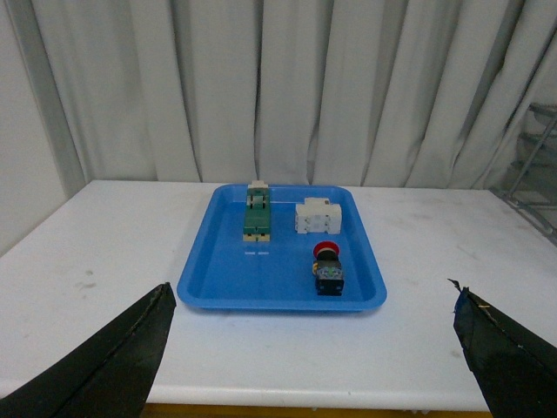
From the camera, how far is the spot at [339, 30]? Answer in a sentence.

The range from the camera to the spot at [339, 30] is 573 mm.

How do the spot at [68, 73] and the spot at [293, 266] compare, which is closer to the camera? Answer in a sentence.

Between the spot at [68, 73] and the spot at [293, 266], the one that comes first in depth is the spot at [293, 266].

distance from camera to the spot at [178, 164]? Answer in a sentence.

The spot at [178, 164] appears at a camera distance of 729 mm.

